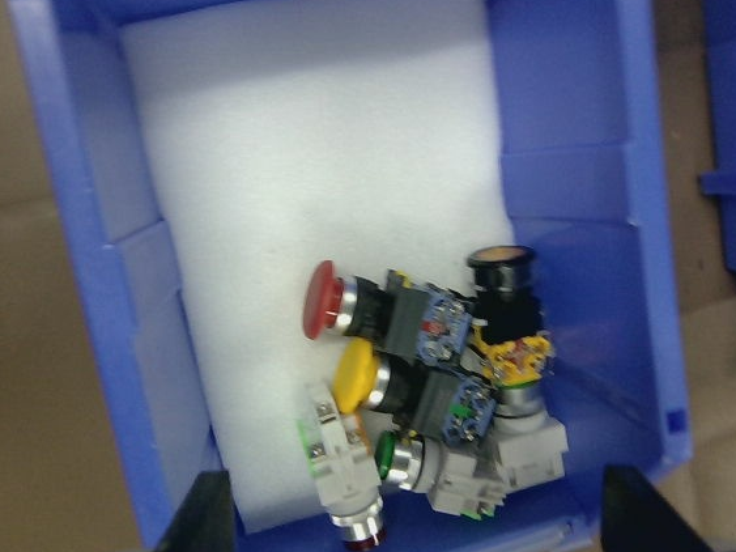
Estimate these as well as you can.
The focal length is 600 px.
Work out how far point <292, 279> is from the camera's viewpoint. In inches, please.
12.2 in
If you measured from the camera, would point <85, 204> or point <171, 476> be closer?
point <85, 204>
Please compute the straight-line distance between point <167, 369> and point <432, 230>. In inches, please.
5.9 in
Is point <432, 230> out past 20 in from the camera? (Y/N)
N
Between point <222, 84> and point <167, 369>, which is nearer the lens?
point <167, 369>
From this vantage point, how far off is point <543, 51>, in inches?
10.2 in
